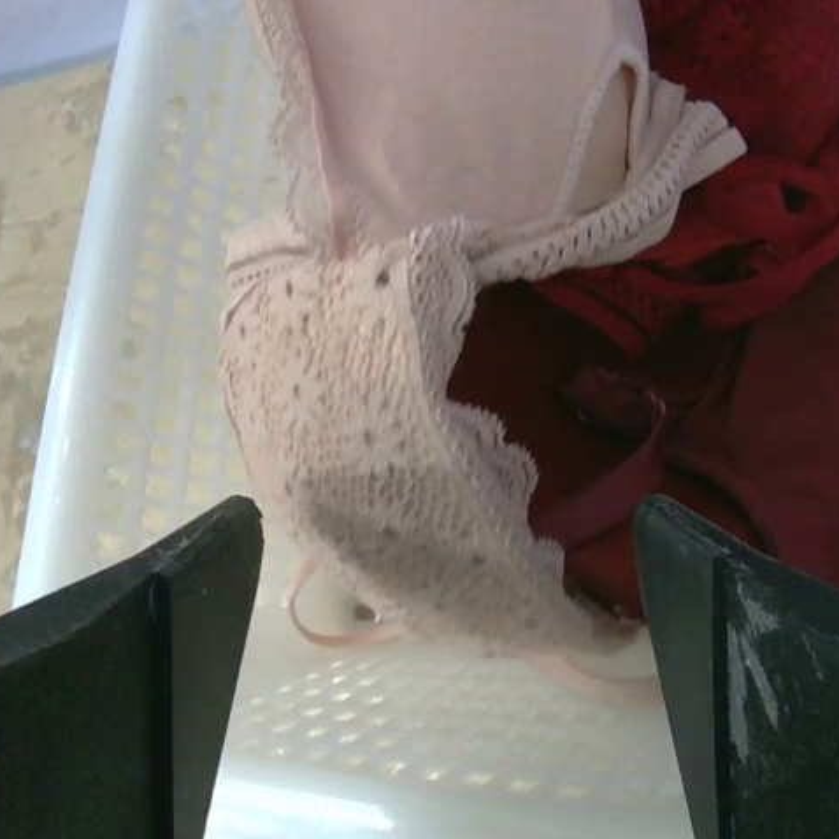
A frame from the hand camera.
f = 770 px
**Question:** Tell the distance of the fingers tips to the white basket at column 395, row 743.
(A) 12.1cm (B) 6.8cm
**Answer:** (B) 6.8cm

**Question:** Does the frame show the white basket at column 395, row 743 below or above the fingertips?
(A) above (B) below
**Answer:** (B) below

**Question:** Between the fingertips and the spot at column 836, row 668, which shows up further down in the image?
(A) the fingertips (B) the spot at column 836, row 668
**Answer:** (B) the spot at column 836, row 668

